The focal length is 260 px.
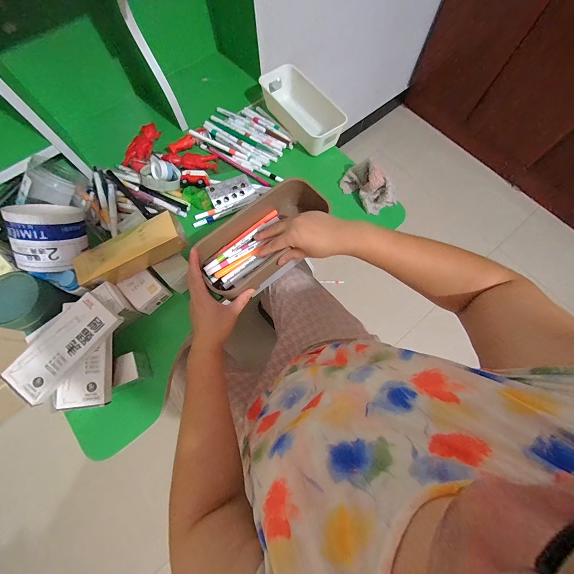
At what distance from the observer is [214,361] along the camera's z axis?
1.336 feet

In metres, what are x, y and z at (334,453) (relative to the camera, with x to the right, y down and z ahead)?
(0.048, 0.170, 0.267)

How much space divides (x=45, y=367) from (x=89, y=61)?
1.997 feet

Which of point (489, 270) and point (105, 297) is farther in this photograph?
point (105, 297)

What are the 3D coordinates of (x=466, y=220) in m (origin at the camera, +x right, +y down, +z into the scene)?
(0.985, -0.364, 1.438)

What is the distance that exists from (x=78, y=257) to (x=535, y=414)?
1.914ft

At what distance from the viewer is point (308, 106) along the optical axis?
0.587 metres

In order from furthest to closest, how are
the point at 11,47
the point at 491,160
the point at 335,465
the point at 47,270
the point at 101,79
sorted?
the point at 491,160 → the point at 101,79 → the point at 11,47 → the point at 47,270 → the point at 335,465

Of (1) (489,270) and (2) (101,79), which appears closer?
(1) (489,270)

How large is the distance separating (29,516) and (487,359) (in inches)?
59.30

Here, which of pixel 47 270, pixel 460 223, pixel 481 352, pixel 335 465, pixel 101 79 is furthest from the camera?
pixel 460 223

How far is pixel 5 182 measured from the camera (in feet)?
1.484

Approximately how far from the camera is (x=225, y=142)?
56.6 cm

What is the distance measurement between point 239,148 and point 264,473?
1.887ft

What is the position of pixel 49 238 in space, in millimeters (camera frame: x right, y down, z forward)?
(-354, -72, 391)

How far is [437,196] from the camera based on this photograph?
1456 millimetres

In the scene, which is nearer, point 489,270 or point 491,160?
point 489,270

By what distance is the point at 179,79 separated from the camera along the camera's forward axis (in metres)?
0.626

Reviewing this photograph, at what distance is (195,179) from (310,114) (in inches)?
11.93

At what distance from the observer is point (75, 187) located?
0.505 meters

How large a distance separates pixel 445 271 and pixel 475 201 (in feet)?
4.500

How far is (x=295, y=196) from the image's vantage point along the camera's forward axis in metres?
0.482

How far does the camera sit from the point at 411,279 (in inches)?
15.23
